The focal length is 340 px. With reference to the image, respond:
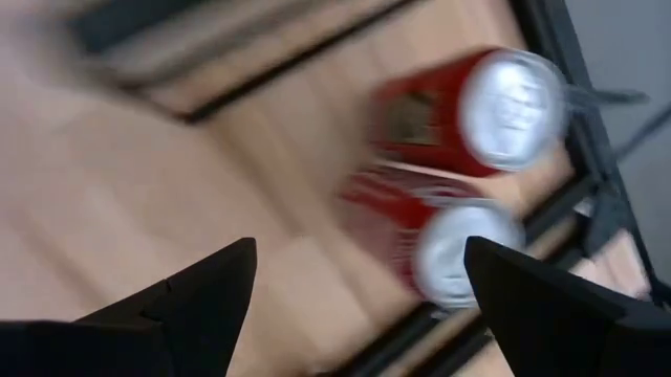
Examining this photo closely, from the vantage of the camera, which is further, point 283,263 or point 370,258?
point 370,258

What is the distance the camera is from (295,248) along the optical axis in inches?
10.45

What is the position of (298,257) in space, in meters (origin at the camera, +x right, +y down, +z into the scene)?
(-0.028, 0.052, 0.267)

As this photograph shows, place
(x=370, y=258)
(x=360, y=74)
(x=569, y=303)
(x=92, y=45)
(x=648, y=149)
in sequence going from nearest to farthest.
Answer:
(x=569, y=303)
(x=92, y=45)
(x=360, y=74)
(x=370, y=258)
(x=648, y=149)

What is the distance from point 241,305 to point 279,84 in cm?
18.6

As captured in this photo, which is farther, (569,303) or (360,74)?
(360,74)

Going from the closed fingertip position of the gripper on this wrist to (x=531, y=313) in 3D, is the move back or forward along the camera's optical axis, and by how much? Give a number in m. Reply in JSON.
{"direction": "back", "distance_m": 0.032}

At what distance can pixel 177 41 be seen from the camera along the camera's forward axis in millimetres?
222

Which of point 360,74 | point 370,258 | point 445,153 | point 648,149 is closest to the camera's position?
point 445,153

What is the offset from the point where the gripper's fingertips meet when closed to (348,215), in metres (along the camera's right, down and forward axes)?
(0.000, 0.000, 0.146)

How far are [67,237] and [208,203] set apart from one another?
0.089 meters

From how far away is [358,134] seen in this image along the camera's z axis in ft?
0.874

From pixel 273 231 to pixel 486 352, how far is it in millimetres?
237

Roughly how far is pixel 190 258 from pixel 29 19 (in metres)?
0.172

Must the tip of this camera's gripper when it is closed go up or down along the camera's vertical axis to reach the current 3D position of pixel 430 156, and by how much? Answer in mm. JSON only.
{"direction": "up", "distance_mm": 37}

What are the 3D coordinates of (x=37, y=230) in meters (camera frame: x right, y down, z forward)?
(-0.188, 0.025, 0.214)

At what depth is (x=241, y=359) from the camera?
0.265m

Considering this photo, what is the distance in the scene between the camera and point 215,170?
24.0cm

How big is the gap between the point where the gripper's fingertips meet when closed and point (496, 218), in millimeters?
92

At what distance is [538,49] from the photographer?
0.294 m

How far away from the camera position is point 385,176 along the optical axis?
232 mm

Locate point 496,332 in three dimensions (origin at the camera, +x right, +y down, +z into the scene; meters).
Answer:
(0.044, 0.038, 0.091)

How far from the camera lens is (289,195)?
0.847ft

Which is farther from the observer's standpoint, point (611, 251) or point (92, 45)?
point (611, 251)

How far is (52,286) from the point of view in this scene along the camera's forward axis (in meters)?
0.221

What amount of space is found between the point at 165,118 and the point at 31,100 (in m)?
0.073

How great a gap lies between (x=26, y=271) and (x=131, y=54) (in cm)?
15.3
